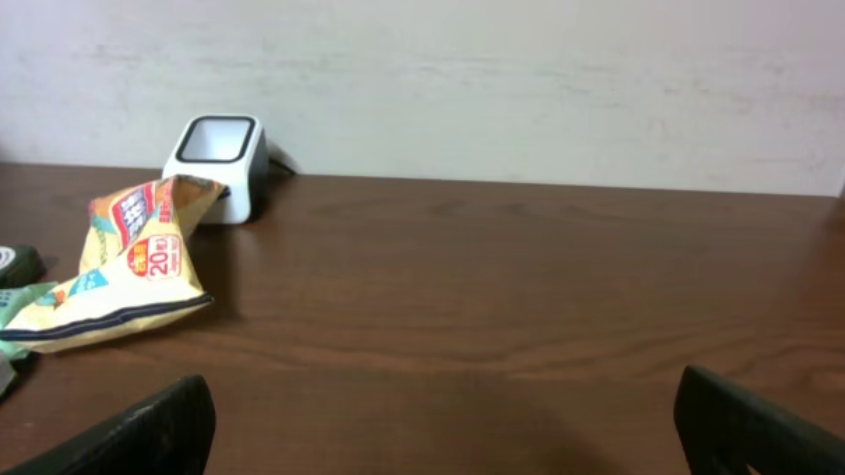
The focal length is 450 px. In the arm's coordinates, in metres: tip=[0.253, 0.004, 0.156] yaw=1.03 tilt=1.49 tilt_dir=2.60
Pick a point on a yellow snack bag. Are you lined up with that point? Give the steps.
Yellow snack bag: at (136, 291)
Spot straight below the gripper: below the picture
Gap right in the picture: about -0.203 m
Gap up in the picture: about 0.184 m
Picture right, in the arm's axes = (cos(yaw), sin(yaw)) = (cos(1.03), sin(1.03)) = (0.515, 0.857)
Picture up, in the arm's axes = (-sin(yaw), cos(yaw)) = (-0.857, 0.515)
Move = gap right * picture right + gap up * picture up = -0.203 * (0.515, 0.857) + 0.184 * (-0.857, 0.515) = (-0.262, -0.079) m
Goal = tip + move = (0.253, 0.004) + (-0.262, -0.079) = (-0.009, -0.075) m
Length of the move = sqrt((-0.262)^2 + (-0.079)^2) = 0.274 m
Lined up (within 0.02 m)? 0.274 >= 0.02, so no
